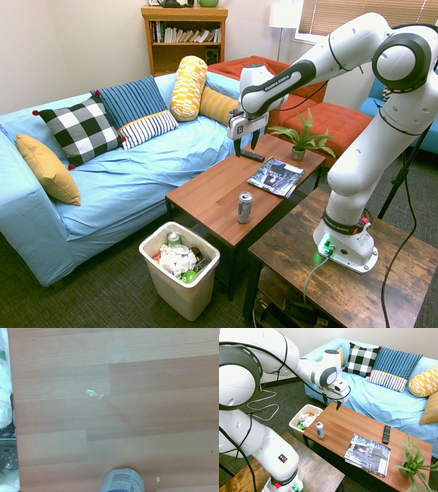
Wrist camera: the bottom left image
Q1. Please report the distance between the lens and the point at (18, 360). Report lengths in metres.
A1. 0.466 metres

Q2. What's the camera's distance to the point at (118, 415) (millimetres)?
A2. 460 millimetres

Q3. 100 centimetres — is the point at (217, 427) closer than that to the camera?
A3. yes

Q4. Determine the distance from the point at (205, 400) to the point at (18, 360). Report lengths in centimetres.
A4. 27.1 centimetres

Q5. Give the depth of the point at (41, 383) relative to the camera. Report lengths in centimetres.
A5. 46.5 centimetres

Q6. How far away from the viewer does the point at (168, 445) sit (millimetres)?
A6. 457 millimetres

